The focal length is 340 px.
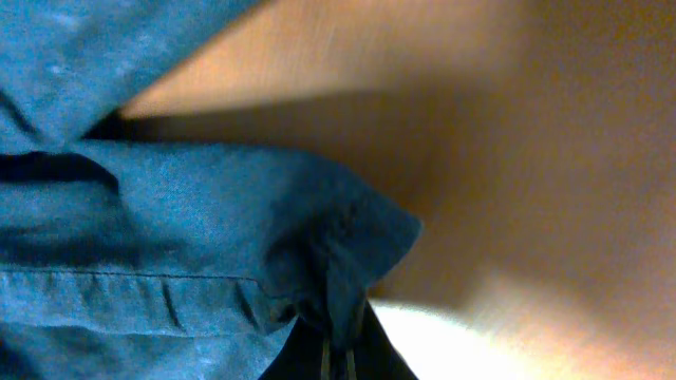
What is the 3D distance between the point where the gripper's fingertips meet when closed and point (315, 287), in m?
0.009

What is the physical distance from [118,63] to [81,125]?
0.080 ft

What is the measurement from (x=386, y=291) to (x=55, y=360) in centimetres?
13.0

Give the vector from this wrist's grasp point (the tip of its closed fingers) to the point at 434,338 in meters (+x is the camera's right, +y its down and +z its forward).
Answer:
(0.029, 0.009, 0.004)

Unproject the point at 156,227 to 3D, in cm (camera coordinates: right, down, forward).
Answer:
(-5.6, 1.2, 10.8)

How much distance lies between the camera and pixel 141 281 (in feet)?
0.366

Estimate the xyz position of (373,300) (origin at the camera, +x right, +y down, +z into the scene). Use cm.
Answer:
(1.1, 3.3, 10.2)

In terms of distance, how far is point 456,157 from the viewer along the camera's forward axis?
9.0cm

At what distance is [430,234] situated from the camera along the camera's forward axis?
0.312 ft

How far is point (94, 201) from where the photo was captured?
110 millimetres

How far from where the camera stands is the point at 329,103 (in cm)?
9.6

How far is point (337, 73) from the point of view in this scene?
9.4 centimetres

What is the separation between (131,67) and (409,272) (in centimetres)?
10.2

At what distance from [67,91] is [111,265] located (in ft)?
0.184

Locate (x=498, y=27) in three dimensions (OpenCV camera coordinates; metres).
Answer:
(0.040, -0.040, 0.084)

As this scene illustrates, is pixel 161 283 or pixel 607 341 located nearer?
pixel 607 341

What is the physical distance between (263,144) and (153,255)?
2.04 inches

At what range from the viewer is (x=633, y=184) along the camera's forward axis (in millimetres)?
82

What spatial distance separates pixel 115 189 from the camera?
109 millimetres

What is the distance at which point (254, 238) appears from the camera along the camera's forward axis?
10.3 centimetres

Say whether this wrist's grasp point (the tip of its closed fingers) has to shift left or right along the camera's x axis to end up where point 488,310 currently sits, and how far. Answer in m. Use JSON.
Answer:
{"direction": "right", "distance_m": 0.043}

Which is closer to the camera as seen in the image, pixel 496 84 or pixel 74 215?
pixel 496 84

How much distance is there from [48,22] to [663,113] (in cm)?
16.2

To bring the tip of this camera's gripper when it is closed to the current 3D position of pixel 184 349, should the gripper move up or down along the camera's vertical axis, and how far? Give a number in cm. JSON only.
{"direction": "down", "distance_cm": 2.2}
